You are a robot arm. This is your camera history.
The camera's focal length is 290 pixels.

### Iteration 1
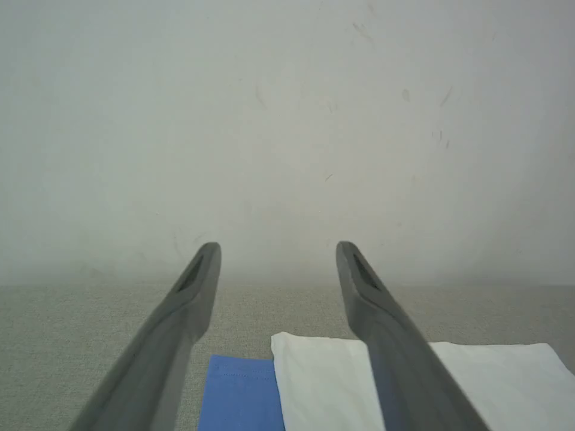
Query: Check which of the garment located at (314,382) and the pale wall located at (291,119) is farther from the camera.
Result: pale wall
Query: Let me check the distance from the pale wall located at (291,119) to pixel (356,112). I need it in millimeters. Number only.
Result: 88
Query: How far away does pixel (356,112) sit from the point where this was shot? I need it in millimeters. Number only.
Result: 390
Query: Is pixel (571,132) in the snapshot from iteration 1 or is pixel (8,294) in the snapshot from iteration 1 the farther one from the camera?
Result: pixel (571,132) in the snapshot from iteration 1
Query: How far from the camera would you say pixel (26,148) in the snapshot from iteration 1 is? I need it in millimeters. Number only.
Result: 368

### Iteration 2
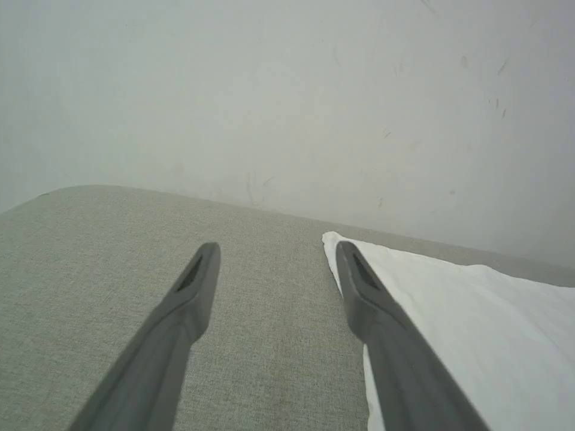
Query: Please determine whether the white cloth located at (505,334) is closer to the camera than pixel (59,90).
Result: yep
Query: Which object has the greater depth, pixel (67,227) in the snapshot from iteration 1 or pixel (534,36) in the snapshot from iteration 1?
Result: pixel (67,227) in the snapshot from iteration 1
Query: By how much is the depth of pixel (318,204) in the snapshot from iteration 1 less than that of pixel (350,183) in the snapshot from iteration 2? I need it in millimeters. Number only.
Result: 94

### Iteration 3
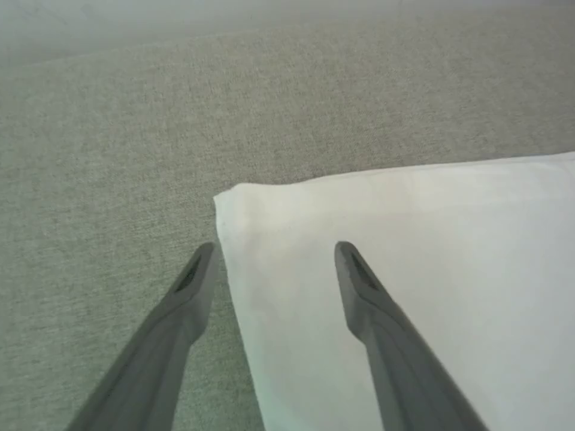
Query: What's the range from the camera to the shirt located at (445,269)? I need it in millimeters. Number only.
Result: 141
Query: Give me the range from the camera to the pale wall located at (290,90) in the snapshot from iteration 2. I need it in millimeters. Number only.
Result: 483
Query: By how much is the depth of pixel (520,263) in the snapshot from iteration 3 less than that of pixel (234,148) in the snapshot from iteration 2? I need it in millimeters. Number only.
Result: 402
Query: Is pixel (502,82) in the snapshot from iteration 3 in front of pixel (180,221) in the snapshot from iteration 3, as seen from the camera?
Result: nope
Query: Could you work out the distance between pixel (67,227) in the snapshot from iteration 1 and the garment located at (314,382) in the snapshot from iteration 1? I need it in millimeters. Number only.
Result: 421
